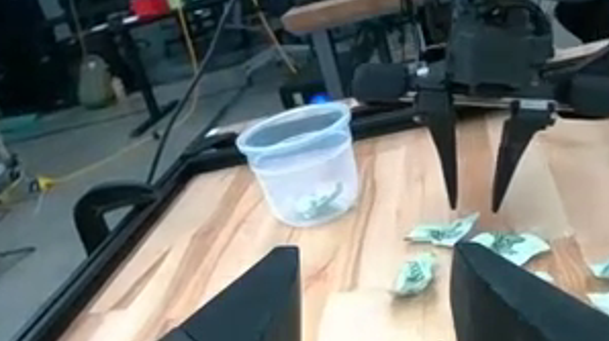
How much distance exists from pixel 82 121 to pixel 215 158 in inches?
170.87

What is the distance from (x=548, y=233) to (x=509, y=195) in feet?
0.254

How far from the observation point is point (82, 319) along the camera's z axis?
1.830 ft

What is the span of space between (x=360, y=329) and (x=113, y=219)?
40.5 centimetres

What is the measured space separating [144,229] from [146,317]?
184 mm

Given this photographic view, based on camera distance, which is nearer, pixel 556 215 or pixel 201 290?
pixel 556 215

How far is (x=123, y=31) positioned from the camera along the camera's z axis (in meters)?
4.425

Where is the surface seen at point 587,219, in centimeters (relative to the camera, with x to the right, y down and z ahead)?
(20.3, 3.5, 46.9)

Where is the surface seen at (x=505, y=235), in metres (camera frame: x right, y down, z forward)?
(0.146, 0.047, 0.475)

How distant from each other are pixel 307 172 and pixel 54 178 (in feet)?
11.568

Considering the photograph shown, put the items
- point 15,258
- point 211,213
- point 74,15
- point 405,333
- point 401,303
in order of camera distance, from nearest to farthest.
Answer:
point 405,333 → point 401,303 → point 211,213 → point 15,258 → point 74,15

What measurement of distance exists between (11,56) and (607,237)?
4.993 metres

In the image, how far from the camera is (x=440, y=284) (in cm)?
45.1

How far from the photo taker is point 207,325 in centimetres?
7.6

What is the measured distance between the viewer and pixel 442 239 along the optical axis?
0.505m

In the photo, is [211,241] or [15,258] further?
[15,258]

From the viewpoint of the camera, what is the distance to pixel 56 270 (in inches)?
113.79

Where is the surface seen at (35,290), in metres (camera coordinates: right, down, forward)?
(-1.101, 0.495, 2.743)

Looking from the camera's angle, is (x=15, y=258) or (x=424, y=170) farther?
(x=15, y=258)

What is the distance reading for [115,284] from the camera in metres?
0.604

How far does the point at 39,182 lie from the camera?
3.819 meters

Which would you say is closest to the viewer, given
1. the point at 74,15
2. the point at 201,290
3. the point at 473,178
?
the point at 201,290

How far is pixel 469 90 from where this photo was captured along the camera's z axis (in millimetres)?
464
